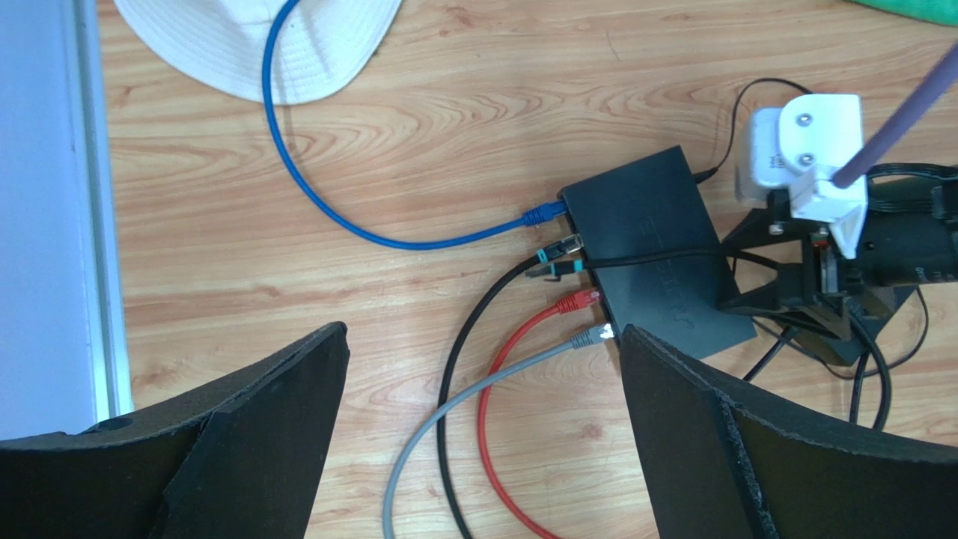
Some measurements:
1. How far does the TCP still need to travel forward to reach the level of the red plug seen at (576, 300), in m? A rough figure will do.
approx. 0.14 metres
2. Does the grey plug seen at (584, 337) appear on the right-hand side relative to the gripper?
yes
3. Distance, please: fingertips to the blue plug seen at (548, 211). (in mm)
approx. 238 millimetres
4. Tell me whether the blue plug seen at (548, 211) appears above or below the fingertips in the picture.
above
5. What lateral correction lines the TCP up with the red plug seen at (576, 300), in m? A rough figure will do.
right by 0.07 metres
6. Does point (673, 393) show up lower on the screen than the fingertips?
yes
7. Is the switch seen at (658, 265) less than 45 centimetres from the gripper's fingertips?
yes
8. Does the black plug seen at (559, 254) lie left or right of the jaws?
right
